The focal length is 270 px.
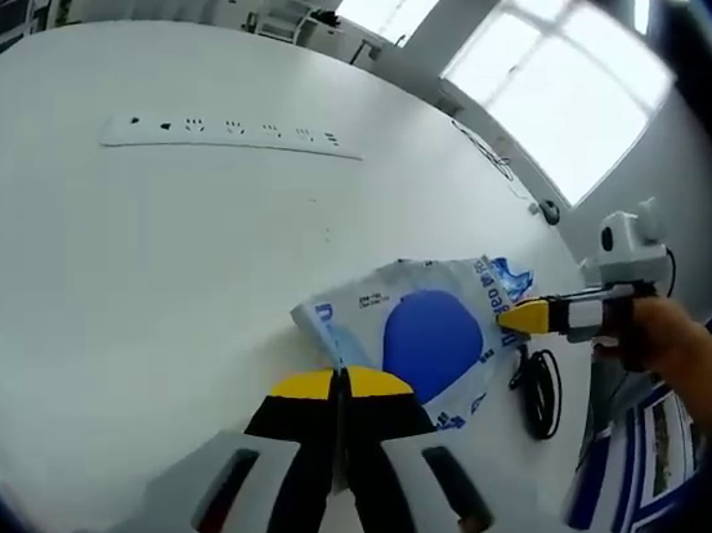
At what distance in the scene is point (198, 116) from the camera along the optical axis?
0.20 metres

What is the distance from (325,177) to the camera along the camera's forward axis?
0.830 feet

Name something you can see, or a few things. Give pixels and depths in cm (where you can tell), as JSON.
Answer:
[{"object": "long white power strip", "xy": [231, 135], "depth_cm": 21.4}, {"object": "coiled black cable", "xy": [540, 386]}]

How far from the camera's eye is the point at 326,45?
2.33 m

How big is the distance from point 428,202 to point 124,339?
13.92 inches

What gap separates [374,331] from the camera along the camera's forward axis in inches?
6.09

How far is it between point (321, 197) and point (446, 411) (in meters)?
0.20

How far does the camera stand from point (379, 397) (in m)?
0.09

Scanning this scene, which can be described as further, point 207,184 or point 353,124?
point 353,124

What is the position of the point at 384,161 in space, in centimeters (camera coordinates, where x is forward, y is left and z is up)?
(35.2, -4.0, 14.3)

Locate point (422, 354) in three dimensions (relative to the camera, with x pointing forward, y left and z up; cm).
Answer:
(16.7, -4.4, -5.8)

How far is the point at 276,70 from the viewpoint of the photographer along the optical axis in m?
0.38

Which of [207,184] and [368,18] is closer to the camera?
[207,184]

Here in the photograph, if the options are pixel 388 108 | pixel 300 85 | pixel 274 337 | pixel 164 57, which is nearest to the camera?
pixel 274 337

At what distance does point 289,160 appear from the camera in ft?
0.78

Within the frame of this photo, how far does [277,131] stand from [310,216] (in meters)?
0.12

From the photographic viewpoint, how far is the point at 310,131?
11.60 inches

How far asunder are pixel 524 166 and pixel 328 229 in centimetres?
224.6
